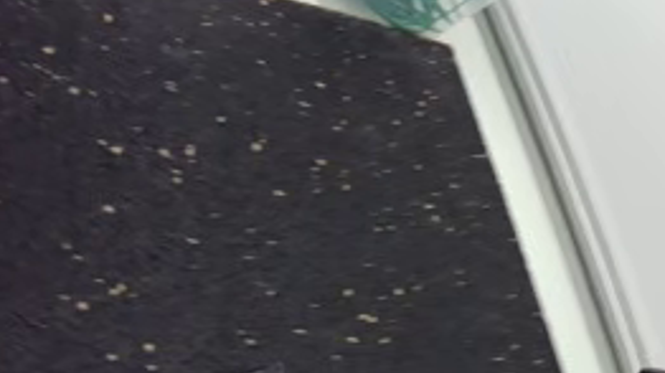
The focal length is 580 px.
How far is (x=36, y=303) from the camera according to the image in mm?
274

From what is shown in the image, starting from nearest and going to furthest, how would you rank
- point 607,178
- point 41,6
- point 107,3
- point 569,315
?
point 41,6 < point 107,3 < point 569,315 < point 607,178

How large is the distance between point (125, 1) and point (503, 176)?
1.287ft

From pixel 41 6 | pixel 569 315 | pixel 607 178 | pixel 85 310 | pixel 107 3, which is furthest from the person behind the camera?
pixel 607 178

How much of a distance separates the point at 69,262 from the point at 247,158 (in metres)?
0.14

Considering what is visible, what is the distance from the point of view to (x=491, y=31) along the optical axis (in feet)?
2.19

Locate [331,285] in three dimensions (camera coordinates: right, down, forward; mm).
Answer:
(-2, 65, 379)

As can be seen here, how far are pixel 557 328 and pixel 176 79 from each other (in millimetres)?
395

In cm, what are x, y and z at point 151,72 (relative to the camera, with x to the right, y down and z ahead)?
(-12.7, -7.8, 37.8)

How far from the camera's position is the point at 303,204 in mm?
397

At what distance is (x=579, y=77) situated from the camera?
23.92 inches

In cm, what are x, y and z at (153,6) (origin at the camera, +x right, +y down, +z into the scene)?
(-13.8, -13.3, 40.5)

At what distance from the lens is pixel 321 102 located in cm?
45.3

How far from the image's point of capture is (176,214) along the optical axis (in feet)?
1.13

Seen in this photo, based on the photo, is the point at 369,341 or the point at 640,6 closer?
the point at 369,341

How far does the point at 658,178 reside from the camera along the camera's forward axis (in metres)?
0.52

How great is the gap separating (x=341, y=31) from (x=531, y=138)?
24.9 cm

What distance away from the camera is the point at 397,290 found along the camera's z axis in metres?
0.41

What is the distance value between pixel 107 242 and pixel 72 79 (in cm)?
11.1

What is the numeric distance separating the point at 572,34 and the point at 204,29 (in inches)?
16.78

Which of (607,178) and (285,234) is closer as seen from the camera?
(285,234)

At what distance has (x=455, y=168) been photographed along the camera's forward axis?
0.51 m

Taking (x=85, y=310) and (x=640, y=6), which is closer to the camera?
(x=85, y=310)
